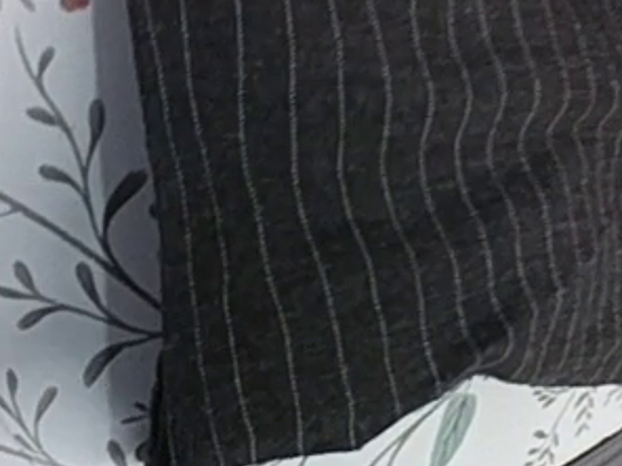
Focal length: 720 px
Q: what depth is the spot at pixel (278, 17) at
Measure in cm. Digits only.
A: 13.9
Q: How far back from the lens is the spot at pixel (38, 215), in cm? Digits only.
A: 13.0
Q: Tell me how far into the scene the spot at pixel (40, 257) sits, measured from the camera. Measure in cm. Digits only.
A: 13.1
